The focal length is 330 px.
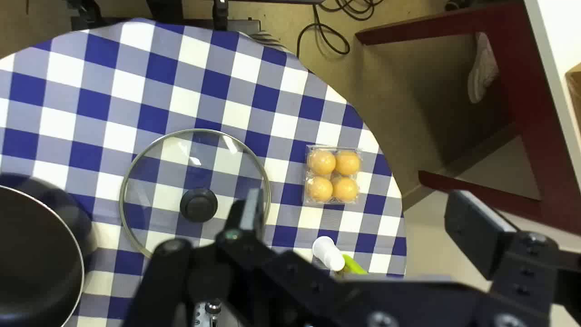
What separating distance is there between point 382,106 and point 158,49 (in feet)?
3.731

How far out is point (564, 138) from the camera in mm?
685

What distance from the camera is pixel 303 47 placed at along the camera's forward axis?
1.340m

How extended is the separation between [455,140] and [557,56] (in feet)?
3.477

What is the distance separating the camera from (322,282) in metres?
0.088

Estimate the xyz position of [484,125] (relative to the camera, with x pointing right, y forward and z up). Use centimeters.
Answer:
(95.4, 164.4, 19.2)

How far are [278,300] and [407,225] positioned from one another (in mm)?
1395

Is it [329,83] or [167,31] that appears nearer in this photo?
[167,31]

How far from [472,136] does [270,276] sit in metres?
1.796

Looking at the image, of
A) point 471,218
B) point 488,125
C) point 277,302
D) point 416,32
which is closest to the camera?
point 277,302

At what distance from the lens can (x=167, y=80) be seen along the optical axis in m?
0.536

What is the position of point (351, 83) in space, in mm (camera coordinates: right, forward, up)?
(260, 1421, 344)

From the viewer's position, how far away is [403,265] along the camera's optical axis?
703mm

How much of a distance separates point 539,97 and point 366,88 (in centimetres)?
80.6

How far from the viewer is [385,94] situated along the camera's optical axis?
1474 millimetres

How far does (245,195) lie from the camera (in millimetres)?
589

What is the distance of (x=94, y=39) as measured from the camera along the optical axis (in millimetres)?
506

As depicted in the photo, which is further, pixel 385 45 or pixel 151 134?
pixel 385 45

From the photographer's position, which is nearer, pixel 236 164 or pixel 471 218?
pixel 471 218

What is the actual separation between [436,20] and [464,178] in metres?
0.830

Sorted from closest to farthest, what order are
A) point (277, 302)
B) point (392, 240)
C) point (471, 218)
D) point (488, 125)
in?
point (277, 302) < point (471, 218) < point (392, 240) < point (488, 125)

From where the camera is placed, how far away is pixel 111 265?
0.553m

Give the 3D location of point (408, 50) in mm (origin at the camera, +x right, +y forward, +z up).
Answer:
(518, 1462, 502)
